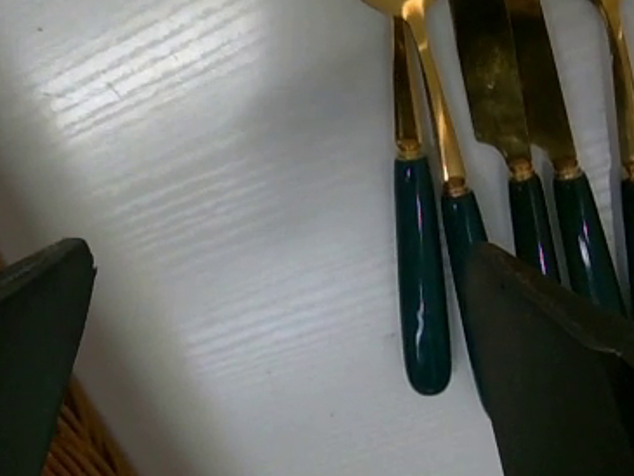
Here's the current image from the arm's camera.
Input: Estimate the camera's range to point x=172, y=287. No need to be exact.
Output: Roughly 24 cm
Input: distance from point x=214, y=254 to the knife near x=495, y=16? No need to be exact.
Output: Roughly 12 cm
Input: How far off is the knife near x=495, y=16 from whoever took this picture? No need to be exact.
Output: Roughly 19 cm
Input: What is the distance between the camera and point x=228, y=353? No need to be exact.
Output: Roughly 25 cm
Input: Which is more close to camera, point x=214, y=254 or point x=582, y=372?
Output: Point x=582, y=372
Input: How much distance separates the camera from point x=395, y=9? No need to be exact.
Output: Roughly 18 cm
